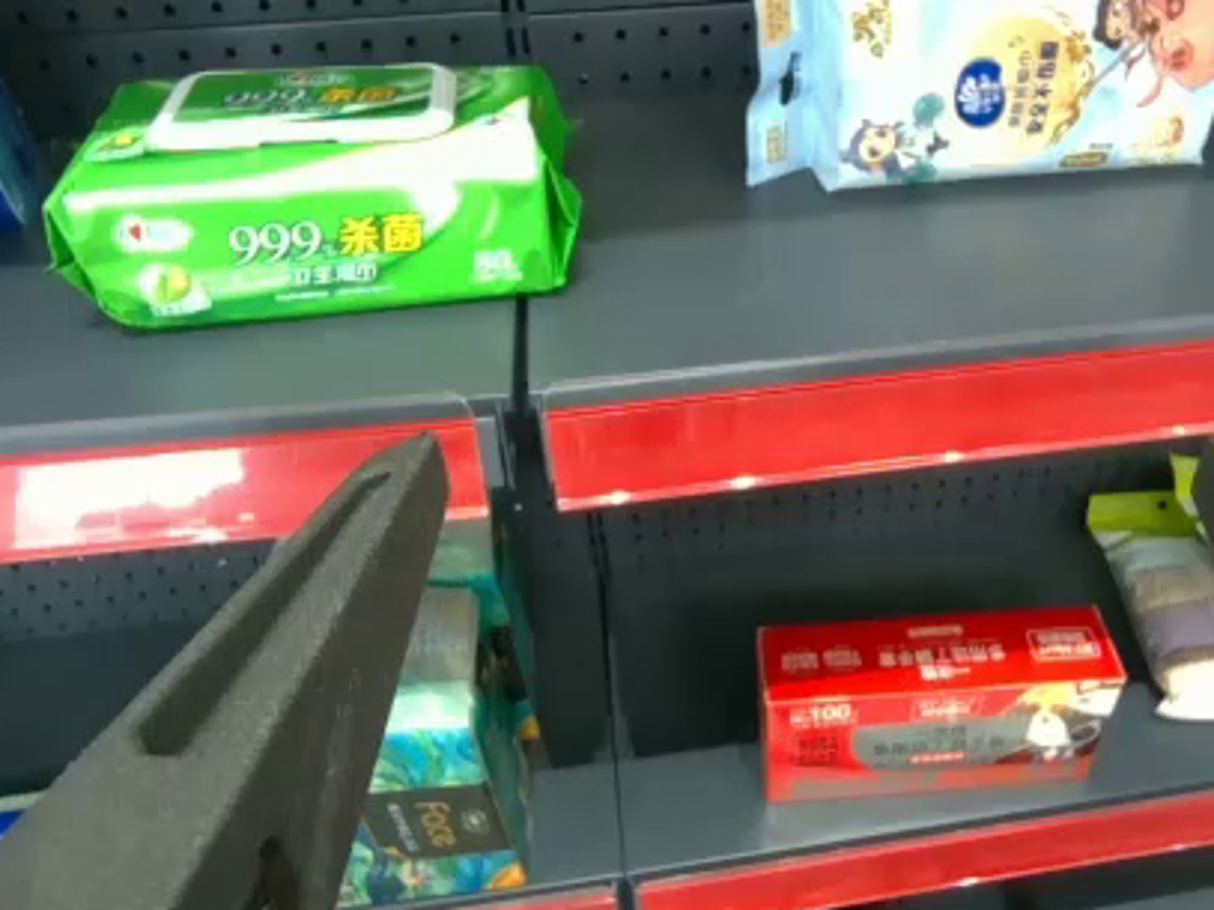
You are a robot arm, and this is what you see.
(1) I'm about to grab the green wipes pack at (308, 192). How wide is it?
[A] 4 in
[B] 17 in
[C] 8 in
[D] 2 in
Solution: [A]
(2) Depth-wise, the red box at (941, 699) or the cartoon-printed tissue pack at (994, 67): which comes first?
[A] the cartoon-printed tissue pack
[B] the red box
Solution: [A]
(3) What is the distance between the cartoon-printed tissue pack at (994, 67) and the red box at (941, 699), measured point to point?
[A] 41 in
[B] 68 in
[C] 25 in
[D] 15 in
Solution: [D]
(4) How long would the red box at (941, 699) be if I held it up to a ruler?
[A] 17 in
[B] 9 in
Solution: [B]
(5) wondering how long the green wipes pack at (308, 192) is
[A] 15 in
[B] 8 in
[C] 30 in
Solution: [B]
